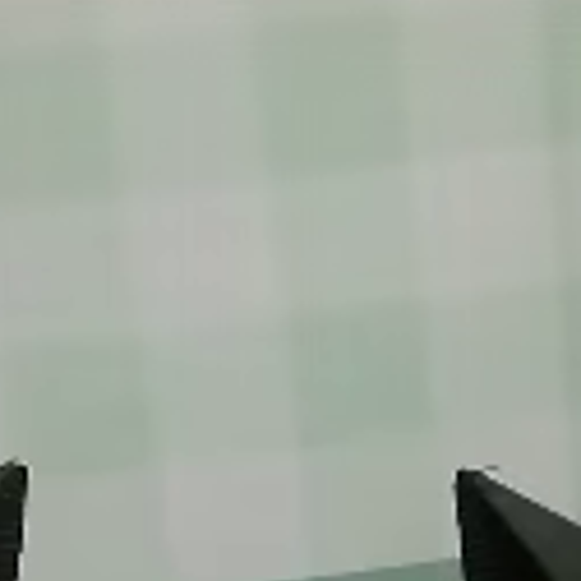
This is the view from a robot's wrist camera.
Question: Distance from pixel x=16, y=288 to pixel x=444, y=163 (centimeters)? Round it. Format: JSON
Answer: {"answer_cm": 12}

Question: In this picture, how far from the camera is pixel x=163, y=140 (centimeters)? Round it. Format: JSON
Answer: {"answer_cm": 30}

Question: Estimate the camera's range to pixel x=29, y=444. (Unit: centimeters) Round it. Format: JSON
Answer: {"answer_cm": 30}

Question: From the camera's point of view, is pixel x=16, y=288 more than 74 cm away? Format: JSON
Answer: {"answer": false}

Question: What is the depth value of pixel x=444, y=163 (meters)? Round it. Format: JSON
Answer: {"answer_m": 0.31}

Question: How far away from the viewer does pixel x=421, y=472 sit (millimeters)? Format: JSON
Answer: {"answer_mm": 316}

